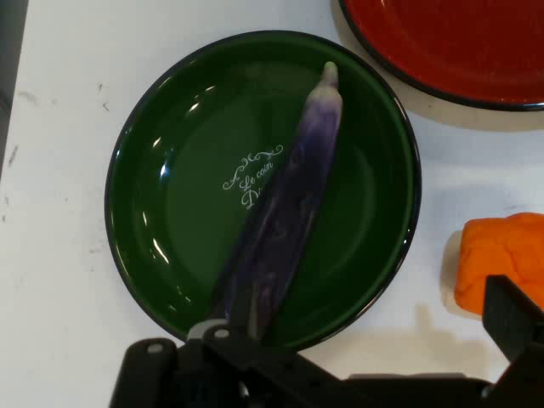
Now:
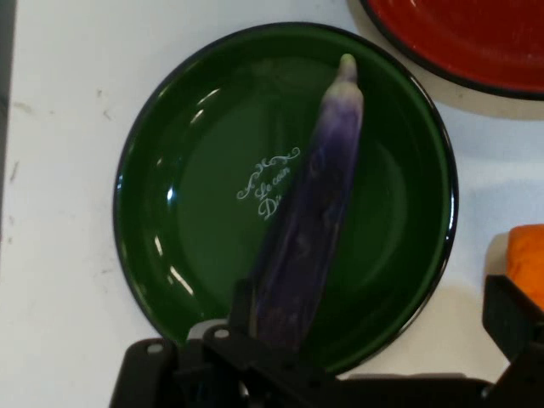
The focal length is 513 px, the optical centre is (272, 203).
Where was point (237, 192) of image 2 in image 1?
[223, 183]
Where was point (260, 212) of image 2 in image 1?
[243, 202]
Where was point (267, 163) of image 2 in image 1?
[252, 158]
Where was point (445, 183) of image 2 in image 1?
[410, 180]
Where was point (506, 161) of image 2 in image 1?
[466, 165]
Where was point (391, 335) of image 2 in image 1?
[352, 315]
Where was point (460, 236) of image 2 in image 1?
[421, 228]
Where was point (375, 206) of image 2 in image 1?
[348, 201]
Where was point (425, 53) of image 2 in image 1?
[399, 64]
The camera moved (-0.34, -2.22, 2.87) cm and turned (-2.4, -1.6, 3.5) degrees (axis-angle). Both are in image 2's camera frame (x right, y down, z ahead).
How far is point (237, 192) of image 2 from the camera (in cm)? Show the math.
In image 1: (223, 183)
Lens distortion: small
With the camera's turn undone = (223, 183) rotated by (2.4, 1.6, -3.5) degrees = (236, 164)
Parallax in y = 164 - 192 = -28 px
Pixels from centre = 164 - 203 = -39 px
Depth = (focal length * move down - pixels from centre * move ahead) / parallax = (513 * (-2.22) - (-39) * 2.87) / (-28) = (-1138.86 - (-111.93)) / (-28) = -1026.93 / (-28) = 36.7 cm
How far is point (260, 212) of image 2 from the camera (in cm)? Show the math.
In image 1: (243, 202)
Lens distortion: small
With the camera's turn undone = (243, 202) rotated by (2.4, 1.6, -3.5) degrees = (257, 182)
Parallax in y = 182 - 212 = -30 px
Pixels from centre = 182 - 203 = -21 px
Depth = (focal length * move down - pixels from centre * move ahead) / parallax = (513 * (-2.22) - (-21) * 2.87) / (-30) = (-1138.86 - (-60.27)) / (-30) = -1078.59 / (-30) = 36.0 cm
